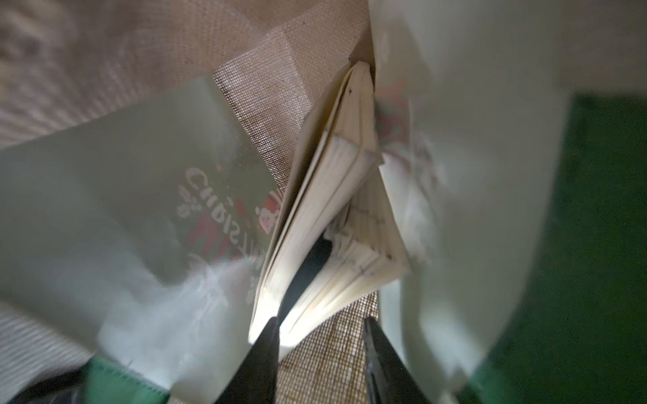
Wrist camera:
depth at the spot at pixel (230, 386)	6.2 cm
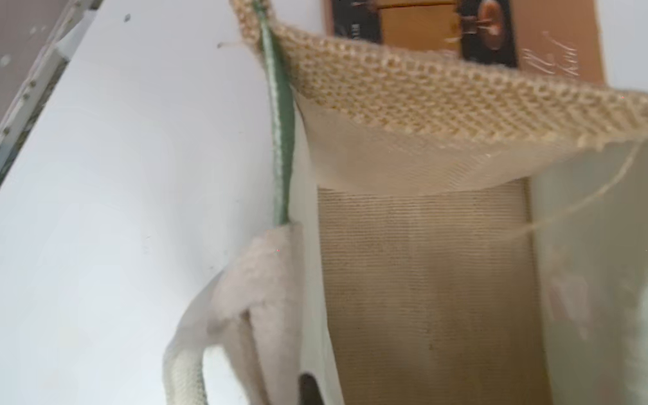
depth at the spot at pixel (191, 19)	33.0 cm
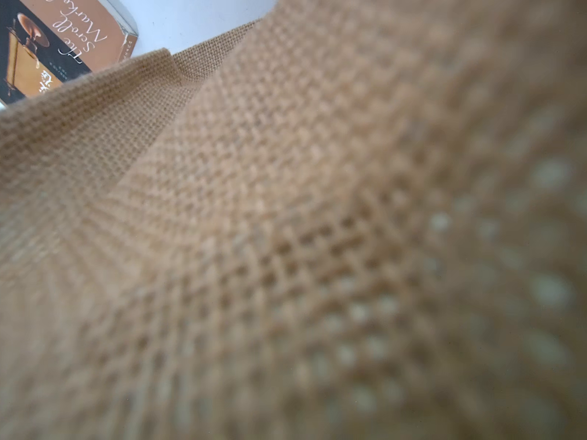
depth at the spot at pixel (97, 38)	23.6 cm
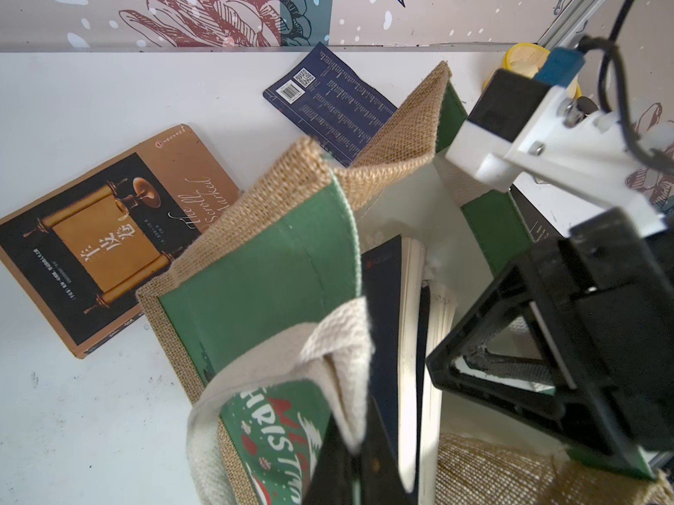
depth at the spot at pixel (56, 162)	33.6 cm
